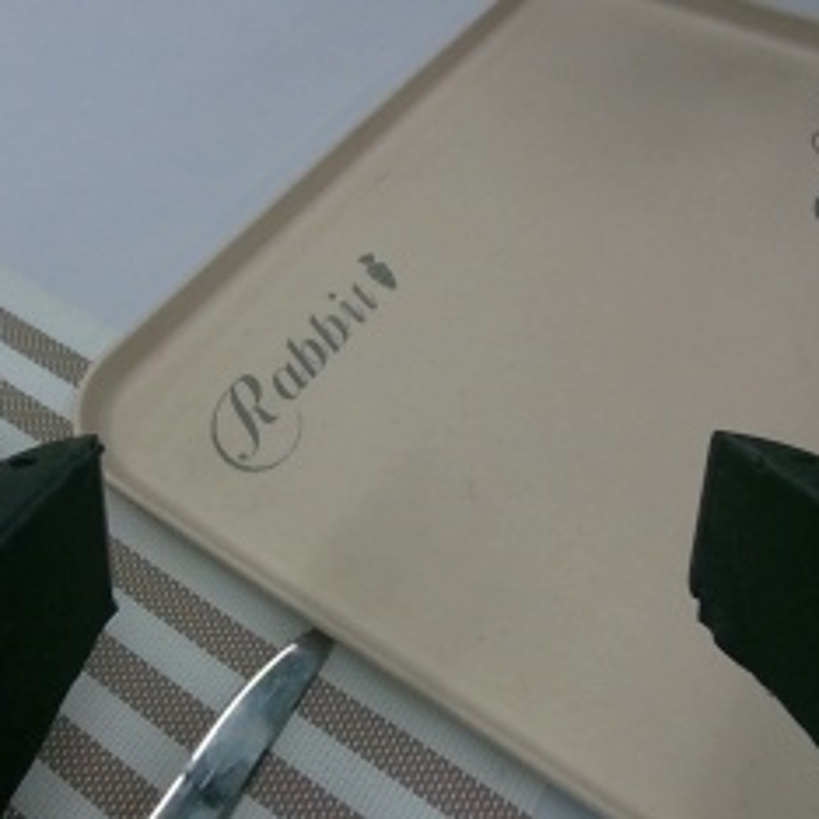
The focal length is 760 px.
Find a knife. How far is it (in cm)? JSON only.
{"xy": [197, 806], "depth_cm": 18.5}
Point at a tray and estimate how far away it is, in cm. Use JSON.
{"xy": [694, 218], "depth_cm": 30.4}
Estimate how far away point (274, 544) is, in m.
0.22
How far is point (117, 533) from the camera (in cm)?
22.4
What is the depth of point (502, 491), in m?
0.23
